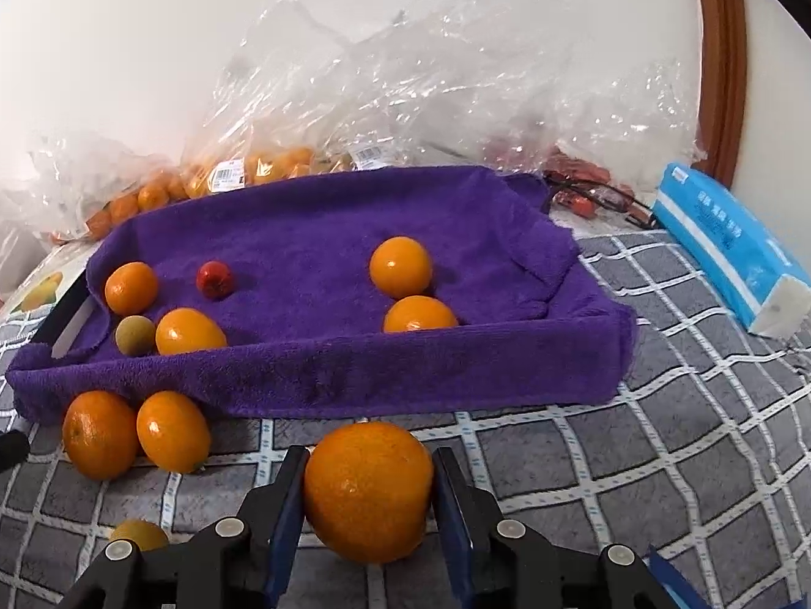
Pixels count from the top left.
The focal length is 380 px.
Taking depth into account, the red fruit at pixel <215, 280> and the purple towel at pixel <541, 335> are 183 mm apart.
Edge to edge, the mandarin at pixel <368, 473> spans 35 mm.
